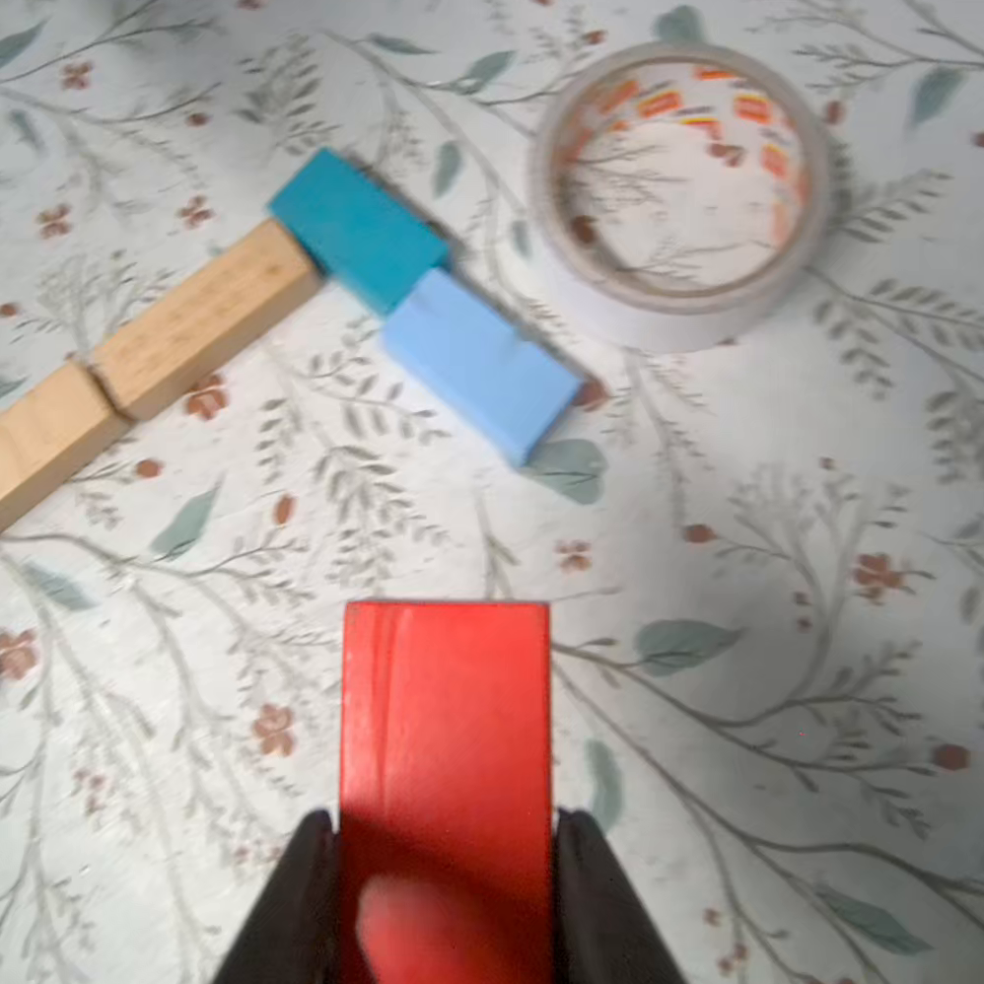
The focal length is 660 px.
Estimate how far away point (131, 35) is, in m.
0.273
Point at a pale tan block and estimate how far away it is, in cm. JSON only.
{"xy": [57, 427], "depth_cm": 21.5}
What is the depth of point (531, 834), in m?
0.082
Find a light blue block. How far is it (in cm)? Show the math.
Location: (497, 378)
Endpoints: (400, 303), (553, 425)
Size in the image = √((553 − 400)² + (425 − 303)²) = 196 px
Physical size ≈ 6.2 cm
Distance from the camera = focal length × physical size / size in the image = 660 × 6.2 / 196 = 20.9 cm
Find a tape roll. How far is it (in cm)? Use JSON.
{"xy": [681, 148], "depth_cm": 23.7}
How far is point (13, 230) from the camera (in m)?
0.254
